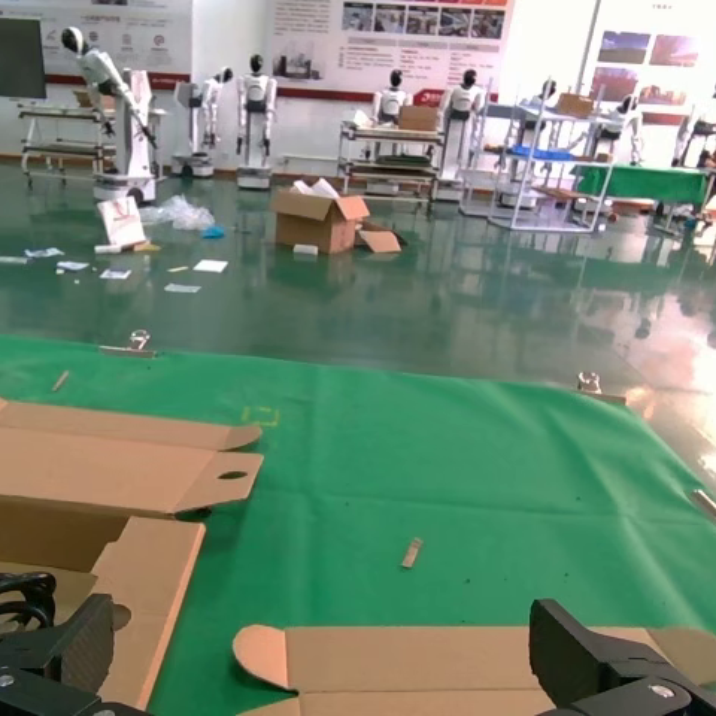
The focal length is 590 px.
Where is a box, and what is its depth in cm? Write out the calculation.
Pixel: (321, 223)
Edges: (276, 218), (355, 226)
Span in the image = sqrt((355 - 276)**2 + (226 - 218)**2) = 79 px
True span ~ 56.5 cm
Depth = focal length * true span / span in the image = 590 * 56.5 / 79 = 422.0 cm
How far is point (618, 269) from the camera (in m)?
4.118
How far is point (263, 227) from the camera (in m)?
4.594
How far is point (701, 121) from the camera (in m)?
4.979
